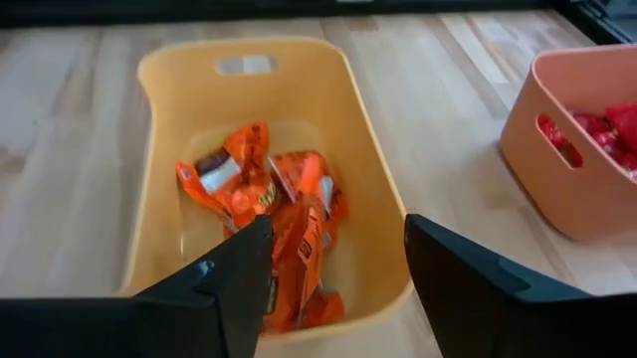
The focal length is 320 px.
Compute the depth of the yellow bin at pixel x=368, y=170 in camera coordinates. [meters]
Close to 0.193 m.
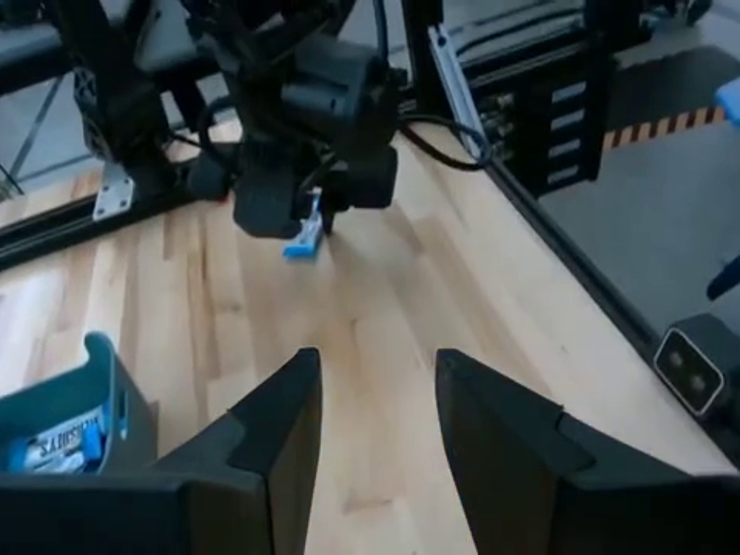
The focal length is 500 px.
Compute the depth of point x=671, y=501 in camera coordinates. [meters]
Close to 0.043 m.
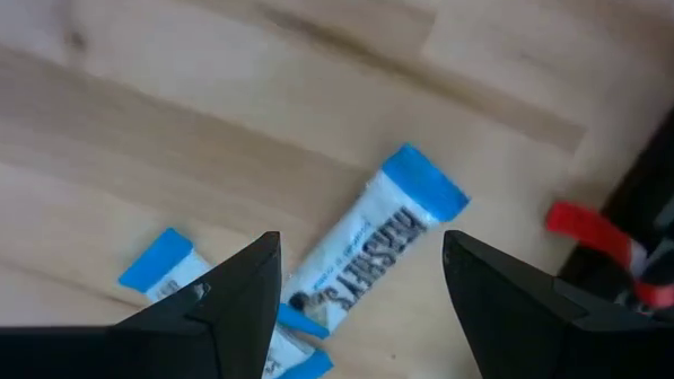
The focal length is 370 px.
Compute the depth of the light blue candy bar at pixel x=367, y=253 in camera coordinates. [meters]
Close to 0.142 m.
